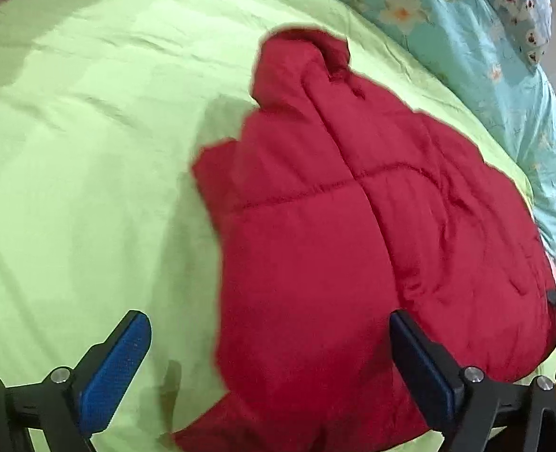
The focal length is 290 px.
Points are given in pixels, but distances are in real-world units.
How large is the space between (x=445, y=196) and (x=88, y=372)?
0.746 ft

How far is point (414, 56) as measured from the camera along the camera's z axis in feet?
1.70

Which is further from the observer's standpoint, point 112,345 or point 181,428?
point 181,428

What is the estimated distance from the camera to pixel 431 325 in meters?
0.13

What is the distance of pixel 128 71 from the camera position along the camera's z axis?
21.4 cm

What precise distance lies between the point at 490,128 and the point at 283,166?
83.9 centimetres

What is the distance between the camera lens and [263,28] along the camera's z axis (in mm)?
348

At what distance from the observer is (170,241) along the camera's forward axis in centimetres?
17.6

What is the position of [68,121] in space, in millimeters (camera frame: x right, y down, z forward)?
(-157, -80, 169)

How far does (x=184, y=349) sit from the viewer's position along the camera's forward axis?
15.0cm

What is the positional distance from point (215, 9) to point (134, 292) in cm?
37.1

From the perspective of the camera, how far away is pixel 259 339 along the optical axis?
0.359 feet

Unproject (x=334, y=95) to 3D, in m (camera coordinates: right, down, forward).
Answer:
(0.036, -0.083, 0.171)

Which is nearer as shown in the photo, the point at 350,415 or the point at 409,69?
the point at 350,415

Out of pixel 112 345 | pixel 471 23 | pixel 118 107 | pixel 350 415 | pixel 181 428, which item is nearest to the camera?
pixel 112 345

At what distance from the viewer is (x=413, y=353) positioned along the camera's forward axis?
0.09 m

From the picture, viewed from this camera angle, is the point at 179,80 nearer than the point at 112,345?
No

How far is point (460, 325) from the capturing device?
142 millimetres

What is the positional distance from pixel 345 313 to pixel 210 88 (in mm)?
235

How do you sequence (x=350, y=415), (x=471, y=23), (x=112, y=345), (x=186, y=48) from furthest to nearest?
(x=471, y=23), (x=186, y=48), (x=350, y=415), (x=112, y=345)

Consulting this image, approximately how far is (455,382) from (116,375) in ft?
0.34

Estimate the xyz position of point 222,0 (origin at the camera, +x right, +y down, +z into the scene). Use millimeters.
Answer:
(-76, -325, 324)

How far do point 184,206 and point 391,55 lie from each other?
1.780 feet
